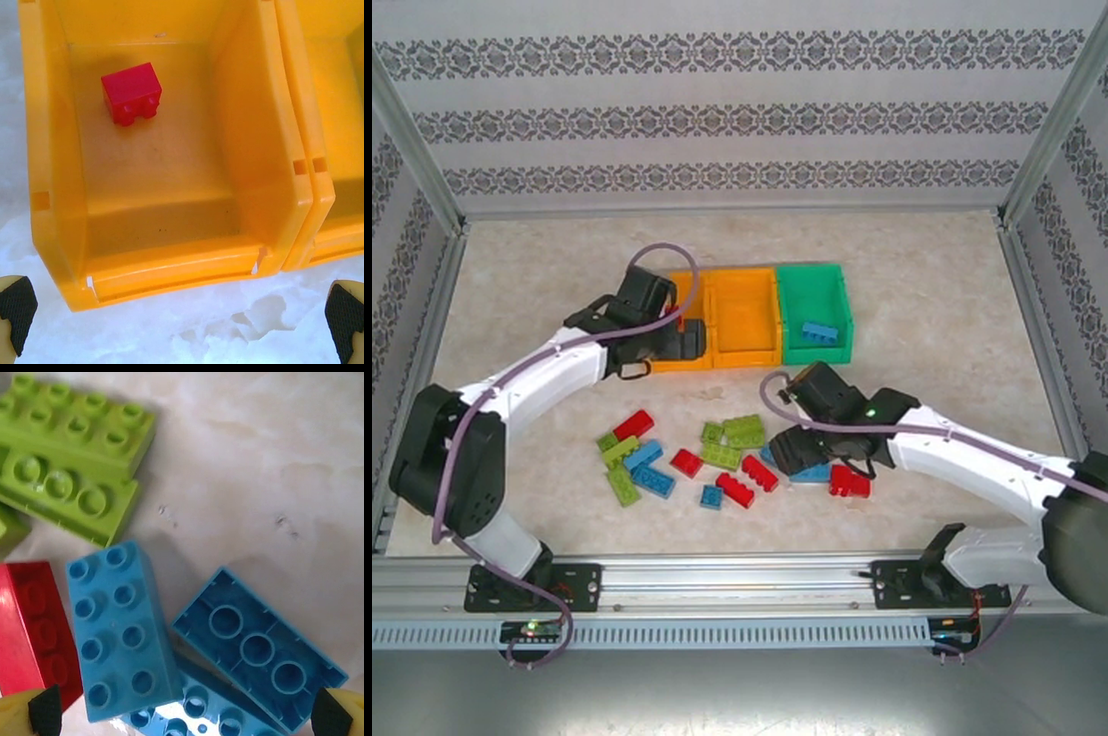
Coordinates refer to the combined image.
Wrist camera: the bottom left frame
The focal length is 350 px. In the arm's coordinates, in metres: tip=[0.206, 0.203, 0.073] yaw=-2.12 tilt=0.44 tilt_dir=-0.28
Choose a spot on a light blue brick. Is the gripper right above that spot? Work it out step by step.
Light blue brick: pixel (121, 628)
Going straight down, the gripper lands at: (197, 663)
Error right in the image ≈ -0.027 m
Error up in the image ≈ 0.014 m
Image right, in the arm's axes = (cos(yaw), sin(yaw)) = (cos(-2.12), sin(-2.12)) = (-0.522, -0.853)
Image up, in the arm's axes = (-sin(yaw), cos(yaw)) = (0.853, -0.522)
Move = error right * image right + error up * image up = -0.027 * (-0.522, -0.853) + 0.014 * (0.853, -0.522) = (0.026, 0.016) m
Goal = tip + move = (0.206, 0.203) + (0.026, 0.016) = (0.232, 0.219) m
Distance to move = sqrt(0.026^2 + 0.016^2) = 0.031 m
Lined up (within 0.02 m)? 0.031 >= 0.02, so no
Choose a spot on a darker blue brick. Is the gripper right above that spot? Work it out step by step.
Darker blue brick: pixel (259, 651)
Going straight down, the gripper lands at: (197, 663)
Error right in the image ≈ 0.024 m
Error up in the image ≈ 0.003 m
Image right, in the arm's axes = (cos(yaw), sin(yaw)) = (cos(-2.12), sin(-2.12)) = (-0.522, -0.853)
Image up, in the arm's axes = (-sin(yaw), cos(yaw)) = (0.853, -0.522)
Move = error right * image right + error up * image up = 0.024 * (-0.522, -0.853) + 0.003 * (0.853, -0.522) = (-0.010, -0.022) m
Goal = tip + move = (0.206, 0.203) + (-0.010, -0.022) = (0.196, 0.181) m
Distance to move = sqrt((-0.010)^2 + (-0.022)^2) = 0.024 m
Lined up (within 0.02 m)? 0.024 >= 0.02, so no
